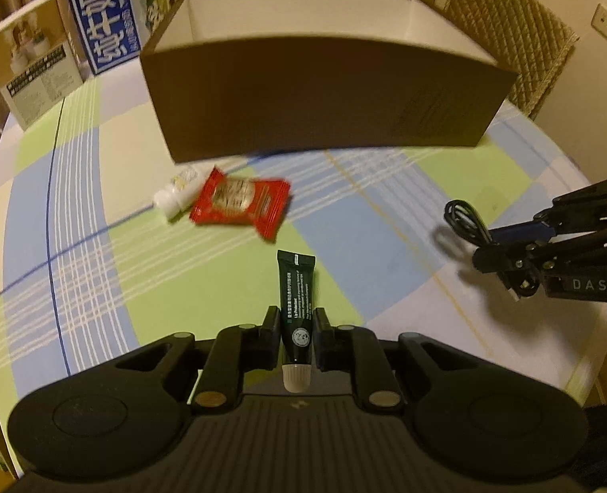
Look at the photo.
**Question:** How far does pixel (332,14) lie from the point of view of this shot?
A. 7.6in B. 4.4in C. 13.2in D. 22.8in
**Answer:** C

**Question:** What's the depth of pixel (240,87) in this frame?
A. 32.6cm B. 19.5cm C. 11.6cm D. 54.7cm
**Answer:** B

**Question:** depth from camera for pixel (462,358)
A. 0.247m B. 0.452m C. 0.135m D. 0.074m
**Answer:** D

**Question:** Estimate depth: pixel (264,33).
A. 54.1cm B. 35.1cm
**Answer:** B

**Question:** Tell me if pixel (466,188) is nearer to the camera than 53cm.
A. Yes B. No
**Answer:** A

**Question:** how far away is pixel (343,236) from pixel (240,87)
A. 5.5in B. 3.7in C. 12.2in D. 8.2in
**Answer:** A

